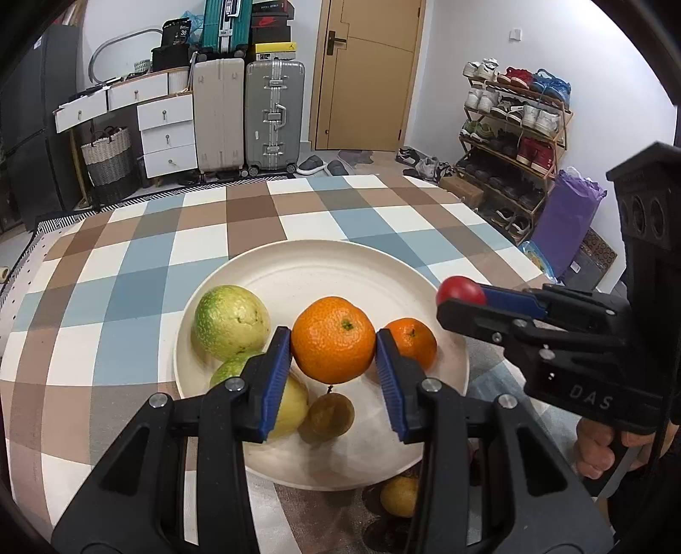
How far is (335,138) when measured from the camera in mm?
2324

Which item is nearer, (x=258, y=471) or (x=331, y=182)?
(x=258, y=471)

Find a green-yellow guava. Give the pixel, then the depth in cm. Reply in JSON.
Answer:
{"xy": [230, 322], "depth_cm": 15.9}

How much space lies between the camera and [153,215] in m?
0.35

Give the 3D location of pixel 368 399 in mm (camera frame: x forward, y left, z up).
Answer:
(179, -27, -99)

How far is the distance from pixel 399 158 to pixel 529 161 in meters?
1.37

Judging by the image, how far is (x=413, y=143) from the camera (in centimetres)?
252.4

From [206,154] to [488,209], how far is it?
2.03m

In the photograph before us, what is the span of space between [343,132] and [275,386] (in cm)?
259.2

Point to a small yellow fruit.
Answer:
[400, 497]

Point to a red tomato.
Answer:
(460, 290)

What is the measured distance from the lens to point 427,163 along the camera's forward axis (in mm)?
2072

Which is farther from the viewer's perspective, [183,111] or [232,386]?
[183,111]

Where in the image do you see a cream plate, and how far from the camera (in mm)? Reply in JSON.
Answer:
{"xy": [298, 273], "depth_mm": 264}

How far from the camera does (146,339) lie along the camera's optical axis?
0.19 meters

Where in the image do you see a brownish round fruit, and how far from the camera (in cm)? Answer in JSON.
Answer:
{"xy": [331, 416], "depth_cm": 14.2}

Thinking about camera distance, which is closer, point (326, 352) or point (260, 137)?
point (326, 352)

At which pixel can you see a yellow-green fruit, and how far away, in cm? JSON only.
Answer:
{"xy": [294, 405], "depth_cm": 13.0}

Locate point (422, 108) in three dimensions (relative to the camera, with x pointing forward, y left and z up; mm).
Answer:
(2226, -913, 1634)

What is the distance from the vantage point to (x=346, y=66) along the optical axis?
1.83m

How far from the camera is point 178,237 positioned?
1.024 ft

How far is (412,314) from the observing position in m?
0.24

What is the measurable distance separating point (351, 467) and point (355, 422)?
3.7 cm
